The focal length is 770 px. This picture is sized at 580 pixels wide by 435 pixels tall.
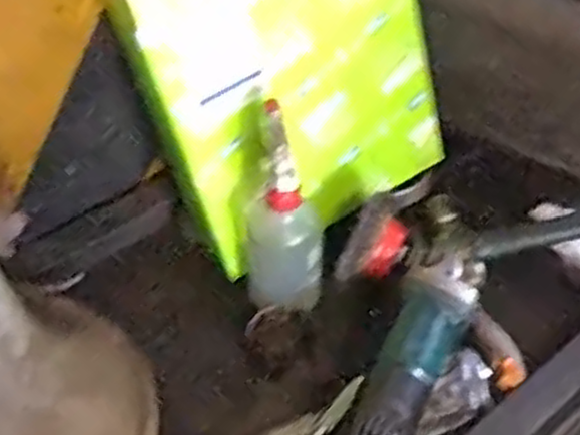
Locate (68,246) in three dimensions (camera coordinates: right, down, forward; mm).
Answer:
(-233, 30, 807)

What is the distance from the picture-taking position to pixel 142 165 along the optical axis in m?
0.824

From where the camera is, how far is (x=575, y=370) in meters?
0.677

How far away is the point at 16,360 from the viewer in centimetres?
55.0

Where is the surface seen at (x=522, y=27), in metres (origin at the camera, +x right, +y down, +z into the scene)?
(0.228, -0.186, 0.757)

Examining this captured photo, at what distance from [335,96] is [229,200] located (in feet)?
0.466

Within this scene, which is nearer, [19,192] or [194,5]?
[194,5]

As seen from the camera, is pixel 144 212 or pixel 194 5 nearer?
pixel 194 5

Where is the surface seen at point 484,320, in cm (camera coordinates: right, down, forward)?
(17.9, 9.4, 71.3)

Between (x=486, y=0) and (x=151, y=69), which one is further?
(x=486, y=0)

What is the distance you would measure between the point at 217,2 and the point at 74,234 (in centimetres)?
31.3

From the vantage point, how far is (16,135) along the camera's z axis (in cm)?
71.6

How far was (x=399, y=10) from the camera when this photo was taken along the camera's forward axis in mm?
729

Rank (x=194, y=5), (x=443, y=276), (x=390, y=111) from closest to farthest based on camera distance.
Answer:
1. (x=194, y=5)
2. (x=443, y=276)
3. (x=390, y=111)

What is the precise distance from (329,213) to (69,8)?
317mm

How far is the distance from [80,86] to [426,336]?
39.6 cm

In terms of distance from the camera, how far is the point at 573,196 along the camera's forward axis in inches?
31.88

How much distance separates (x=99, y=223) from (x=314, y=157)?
24.4cm

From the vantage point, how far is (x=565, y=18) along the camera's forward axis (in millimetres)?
749

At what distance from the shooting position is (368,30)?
2.367 ft

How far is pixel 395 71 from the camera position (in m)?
0.758

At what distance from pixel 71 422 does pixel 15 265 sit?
0.249 meters

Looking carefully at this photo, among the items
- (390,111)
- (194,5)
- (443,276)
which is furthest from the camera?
(390,111)
